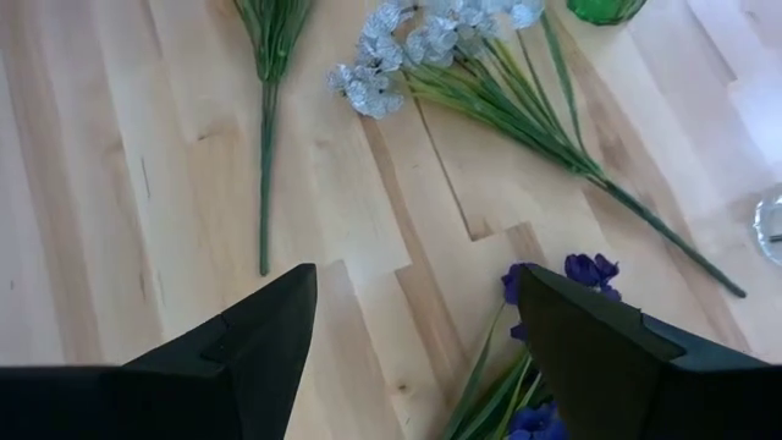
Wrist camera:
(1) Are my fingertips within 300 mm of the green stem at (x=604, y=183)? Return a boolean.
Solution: True
